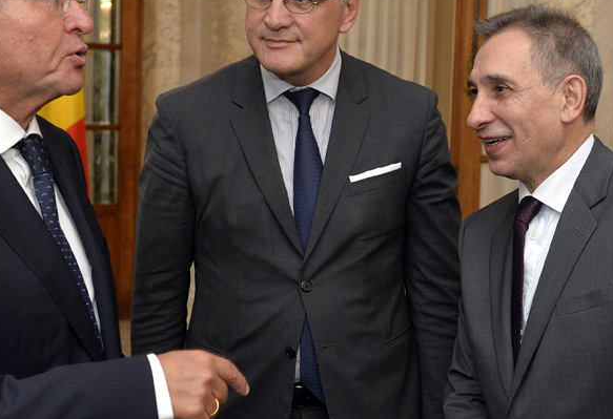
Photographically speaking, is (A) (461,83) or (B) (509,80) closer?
(B) (509,80)

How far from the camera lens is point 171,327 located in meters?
2.38

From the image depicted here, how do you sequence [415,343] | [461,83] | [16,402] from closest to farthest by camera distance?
[16,402], [415,343], [461,83]

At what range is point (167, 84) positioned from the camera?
8.08m

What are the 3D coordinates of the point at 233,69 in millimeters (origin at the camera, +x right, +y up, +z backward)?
(-173, 332, -2421)

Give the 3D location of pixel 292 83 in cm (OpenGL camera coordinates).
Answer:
(-3, 29, -233)

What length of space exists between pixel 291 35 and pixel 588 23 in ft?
9.82

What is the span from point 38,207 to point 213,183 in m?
0.61

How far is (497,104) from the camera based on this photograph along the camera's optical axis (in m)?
2.04

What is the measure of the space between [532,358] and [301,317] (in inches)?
20.9

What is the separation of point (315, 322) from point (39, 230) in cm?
78

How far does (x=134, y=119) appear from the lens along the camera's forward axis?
338 inches

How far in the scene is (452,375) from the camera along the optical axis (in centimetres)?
221

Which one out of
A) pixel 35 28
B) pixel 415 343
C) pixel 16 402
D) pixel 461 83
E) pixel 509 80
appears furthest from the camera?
pixel 461 83

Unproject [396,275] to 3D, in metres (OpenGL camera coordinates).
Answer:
(0.21, -0.15, -2.36)

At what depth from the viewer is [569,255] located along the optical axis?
1.93m

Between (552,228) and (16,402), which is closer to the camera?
(16,402)

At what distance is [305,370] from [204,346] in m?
0.26

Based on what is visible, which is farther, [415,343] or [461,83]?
[461,83]

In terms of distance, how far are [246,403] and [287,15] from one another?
2.85 feet

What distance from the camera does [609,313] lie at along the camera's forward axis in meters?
1.87

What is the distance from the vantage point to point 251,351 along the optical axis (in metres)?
2.25

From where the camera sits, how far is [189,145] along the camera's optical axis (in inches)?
91.4
